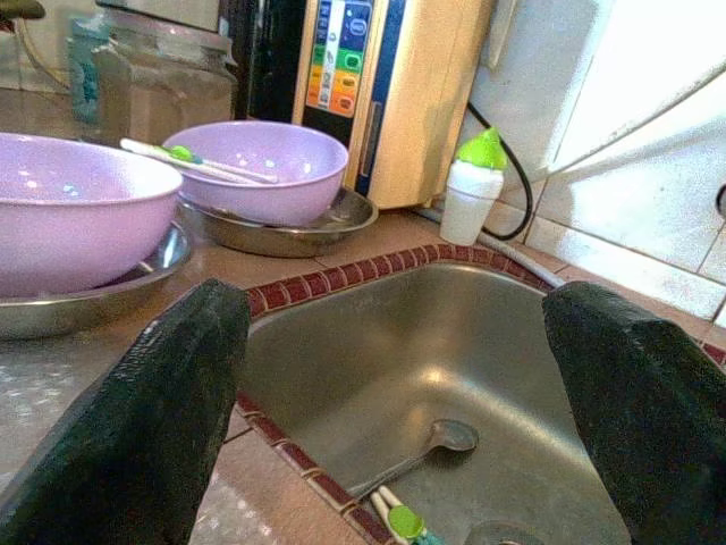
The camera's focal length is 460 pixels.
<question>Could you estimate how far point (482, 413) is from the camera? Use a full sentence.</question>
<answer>In this image, the depth of point (482, 413) is roughly 0.464 m.</answer>
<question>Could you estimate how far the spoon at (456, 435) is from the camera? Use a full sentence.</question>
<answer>In this image, the depth of the spoon at (456, 435) is roughly 0.440 m.</answer>
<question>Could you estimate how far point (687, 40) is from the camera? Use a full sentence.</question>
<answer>In this image, the depth of point (687, 40) is roughly 0.407 m.</answer>
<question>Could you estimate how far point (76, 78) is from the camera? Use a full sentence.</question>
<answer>In this image, the depth of point (76, 78) is roughly 0.596 m.</answer>
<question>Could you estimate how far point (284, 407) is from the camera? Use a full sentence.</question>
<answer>In this image, the depth of point (284, 407) is roughly 0.335 m.</answer>
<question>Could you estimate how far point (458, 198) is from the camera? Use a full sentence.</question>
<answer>In this image, the depth of point (458, 198) is roughly 0.449 m.</answer>
